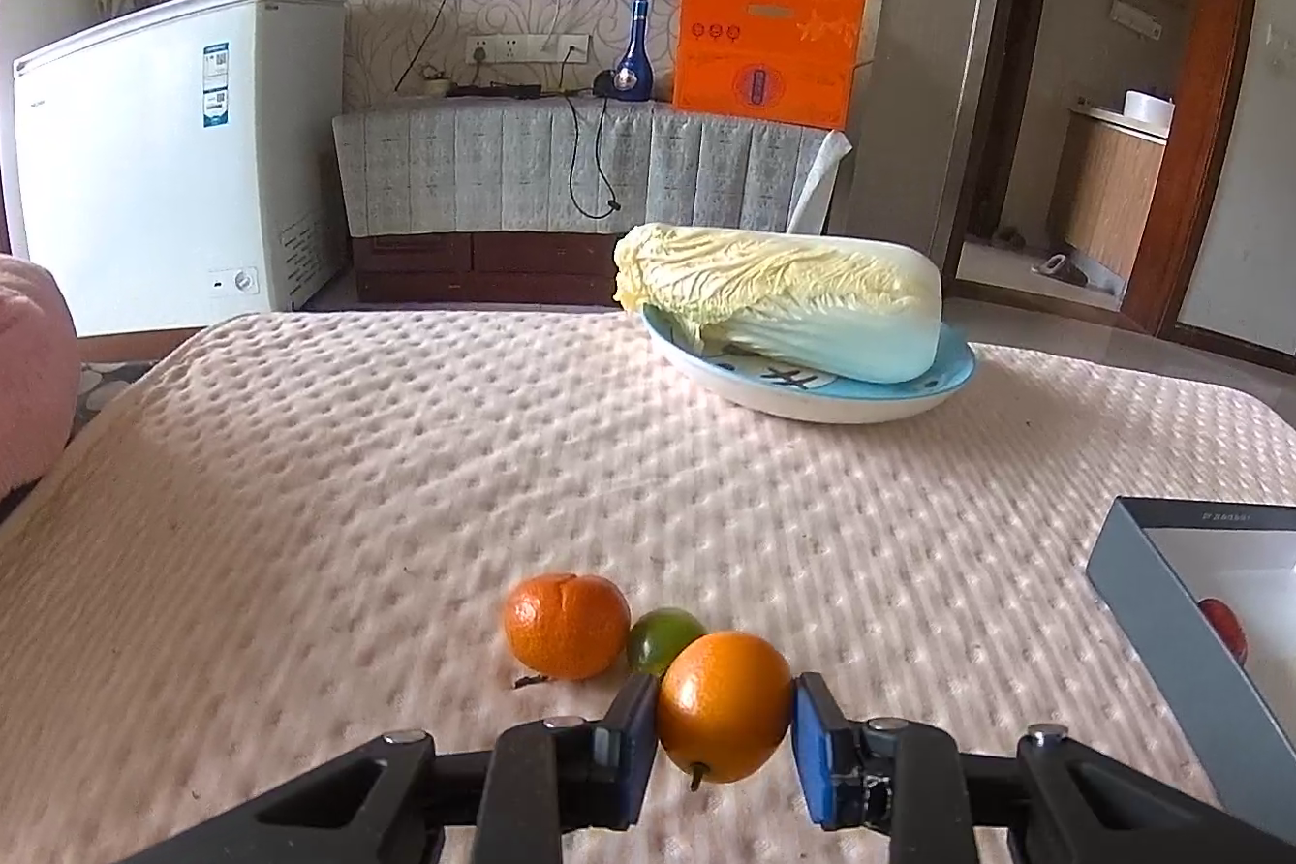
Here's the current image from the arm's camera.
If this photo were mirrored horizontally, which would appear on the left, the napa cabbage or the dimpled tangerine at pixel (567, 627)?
The napa cabbage

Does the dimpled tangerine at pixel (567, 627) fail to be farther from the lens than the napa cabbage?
Yes

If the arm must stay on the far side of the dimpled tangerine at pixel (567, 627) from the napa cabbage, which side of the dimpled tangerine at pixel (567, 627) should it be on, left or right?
Left

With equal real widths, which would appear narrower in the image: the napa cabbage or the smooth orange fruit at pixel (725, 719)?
The napa cabbage

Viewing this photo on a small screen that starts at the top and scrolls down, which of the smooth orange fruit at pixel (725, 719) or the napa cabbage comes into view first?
The napa cabbage

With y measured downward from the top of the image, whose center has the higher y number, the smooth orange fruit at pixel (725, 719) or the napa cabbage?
The smooth orange fruit

